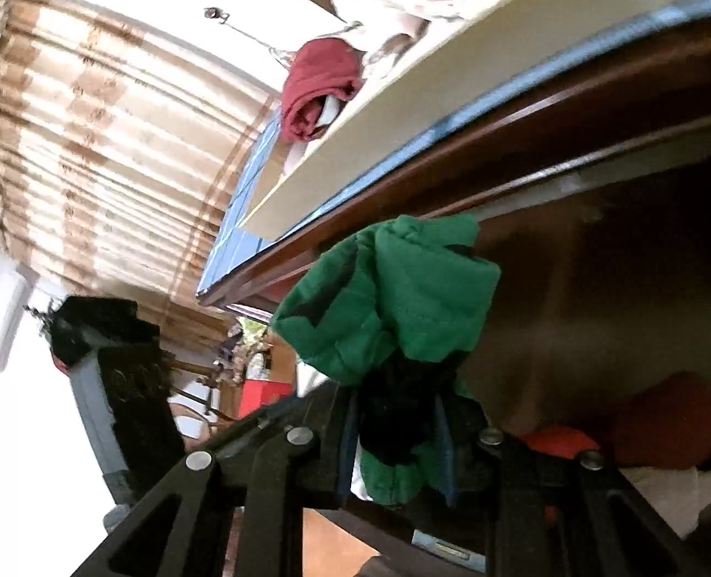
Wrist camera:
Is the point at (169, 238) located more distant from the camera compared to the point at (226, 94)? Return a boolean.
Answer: True
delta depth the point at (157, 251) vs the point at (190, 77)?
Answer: The point at (157, 251) sits 76 cm further back.
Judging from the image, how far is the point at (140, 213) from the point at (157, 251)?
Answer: Best guess: 30 cm.
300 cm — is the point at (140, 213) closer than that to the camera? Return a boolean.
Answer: True
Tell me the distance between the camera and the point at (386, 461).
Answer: Roughly 10 cm.
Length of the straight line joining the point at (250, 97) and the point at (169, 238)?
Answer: They're about 97 cm apart.
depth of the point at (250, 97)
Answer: It's 124 cm away.
